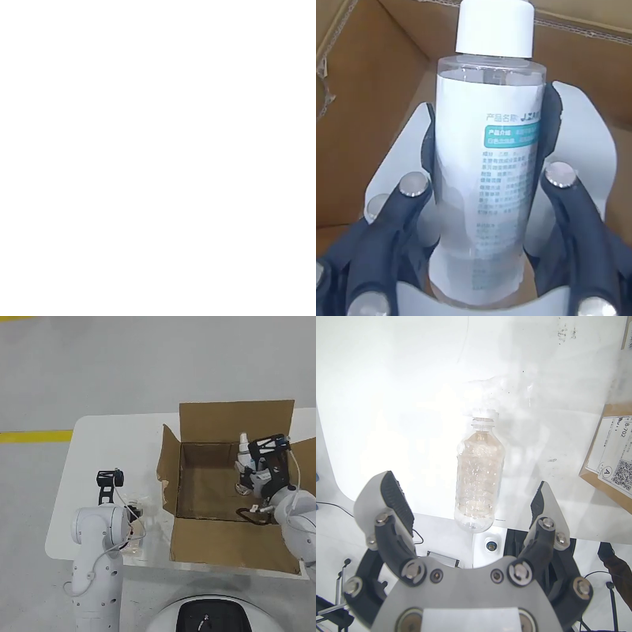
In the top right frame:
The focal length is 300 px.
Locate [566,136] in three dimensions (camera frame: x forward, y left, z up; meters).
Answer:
(0.099, -0.030, 0.007)

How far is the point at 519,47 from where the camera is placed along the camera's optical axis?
101 mm

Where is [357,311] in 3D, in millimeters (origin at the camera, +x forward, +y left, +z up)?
(62, 22, -29)

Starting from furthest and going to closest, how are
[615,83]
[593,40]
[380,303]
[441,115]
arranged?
[615,83] → [593,40] → [441,115] → [380,303]

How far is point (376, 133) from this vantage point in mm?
341

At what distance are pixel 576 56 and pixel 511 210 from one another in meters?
0.158

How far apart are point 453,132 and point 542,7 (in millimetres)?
134

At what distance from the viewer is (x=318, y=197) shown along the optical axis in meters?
0.298

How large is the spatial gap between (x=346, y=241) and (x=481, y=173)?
4.5 centimetres

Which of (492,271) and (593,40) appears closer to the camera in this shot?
(492,271)

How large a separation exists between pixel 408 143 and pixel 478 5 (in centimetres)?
5.3

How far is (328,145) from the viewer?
284 millimetres

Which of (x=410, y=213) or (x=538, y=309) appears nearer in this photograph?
(x=538, y=309)

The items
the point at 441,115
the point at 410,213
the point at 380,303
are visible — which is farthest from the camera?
the point at 441,115

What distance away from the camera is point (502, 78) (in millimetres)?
96

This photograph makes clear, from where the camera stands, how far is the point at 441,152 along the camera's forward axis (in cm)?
11.1

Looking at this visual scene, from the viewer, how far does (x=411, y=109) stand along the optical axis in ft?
1.256

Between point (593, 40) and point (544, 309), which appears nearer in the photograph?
point (544, 309)

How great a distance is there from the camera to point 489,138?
0.334 feet

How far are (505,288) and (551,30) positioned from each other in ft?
0.537

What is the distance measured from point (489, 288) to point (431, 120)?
68 millimetres

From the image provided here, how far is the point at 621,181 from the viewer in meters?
0.312

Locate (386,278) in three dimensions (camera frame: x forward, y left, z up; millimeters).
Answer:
(70, 19, -25)
